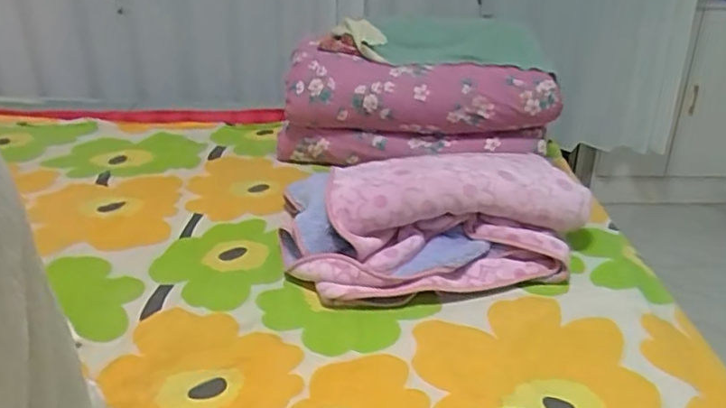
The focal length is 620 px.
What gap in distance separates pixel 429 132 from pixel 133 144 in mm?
835

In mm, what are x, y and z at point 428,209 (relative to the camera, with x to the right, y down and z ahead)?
(115, 10, 1088)

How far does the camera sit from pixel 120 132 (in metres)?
1.785

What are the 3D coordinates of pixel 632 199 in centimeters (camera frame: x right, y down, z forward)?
(108.2, -1.6, 245.2)

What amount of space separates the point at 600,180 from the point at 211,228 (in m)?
1.699

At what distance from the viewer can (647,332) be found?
94.0 centimetres

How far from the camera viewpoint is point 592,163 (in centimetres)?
236.0

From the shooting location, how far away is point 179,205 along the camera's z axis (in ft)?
4.405

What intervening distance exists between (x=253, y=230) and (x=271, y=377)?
434 millimetres

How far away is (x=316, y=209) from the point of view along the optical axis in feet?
3.623

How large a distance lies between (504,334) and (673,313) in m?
0.296

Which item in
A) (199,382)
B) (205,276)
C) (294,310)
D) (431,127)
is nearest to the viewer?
(199,382)

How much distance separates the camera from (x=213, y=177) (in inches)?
57.92

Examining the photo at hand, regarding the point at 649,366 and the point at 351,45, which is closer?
the point at 649,366

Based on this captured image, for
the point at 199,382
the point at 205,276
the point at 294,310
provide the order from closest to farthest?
1. the point at 199,382
2. the point at 294,310
3. the point at 205,276

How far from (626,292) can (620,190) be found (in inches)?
59.99

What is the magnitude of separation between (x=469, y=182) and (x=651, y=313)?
1.196ft

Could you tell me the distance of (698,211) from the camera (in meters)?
2.375

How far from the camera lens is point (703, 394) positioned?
0.820 m

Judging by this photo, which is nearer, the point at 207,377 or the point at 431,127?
the point at 207,377

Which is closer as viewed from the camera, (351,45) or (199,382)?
(199,382)

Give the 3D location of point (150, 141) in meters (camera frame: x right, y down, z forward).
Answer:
(-0.588, -0.174, 1.754)

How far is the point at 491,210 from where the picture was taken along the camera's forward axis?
108.8cm
